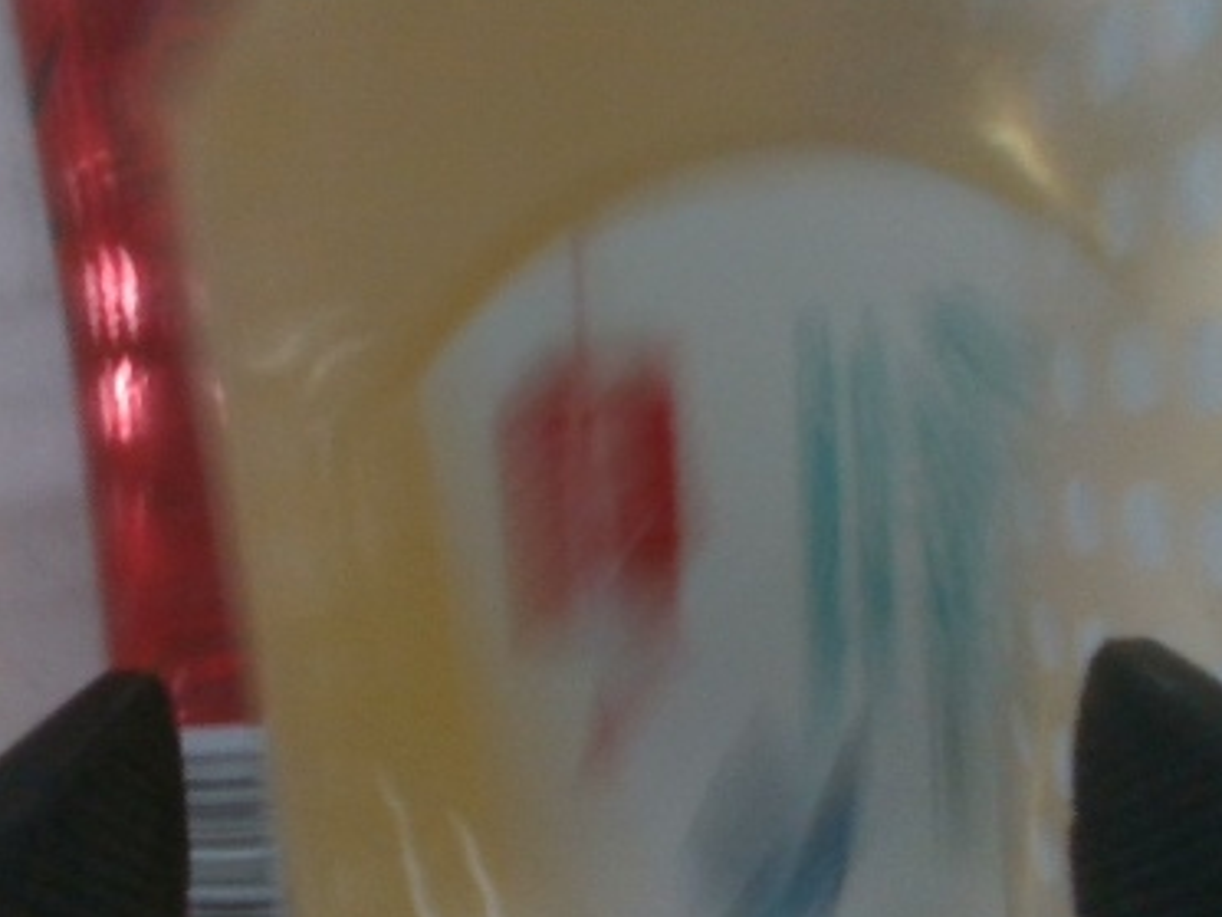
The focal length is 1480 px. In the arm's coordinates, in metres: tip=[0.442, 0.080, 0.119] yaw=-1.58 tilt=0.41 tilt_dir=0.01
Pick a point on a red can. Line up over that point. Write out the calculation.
Red can: pixel (129, 294)
Where the gripper would land: (618, 605)
Error right in the picture ≈ -0.069 m
Error up in the picture ≈ 0.049 m
Picture right, in the arm's axes = (cos(yaw), sin(yaw)) = (cos(-1.58), sin(-1.58)) = (-0.009, -1.000)
Picture up, in the arm's axes = (-sin(yaw), cos(yaw)) = (1.000, -0.009)
Move = error right × picture right + error up × picture up = -0.069 × (-0.009, -1.000) + 0.049 × (1.000, -0.009) = (0.050, 0.069) m
New position = tip + move = (0.442, 0.080) + (0.050, 0.069) = (0.492, 0.149) m
Length of the move = √(0.050² + 0.069²) = 0.085 m
Lined up to begin with (within 0.02 m)? 0.085 ≥ 0.02, so no
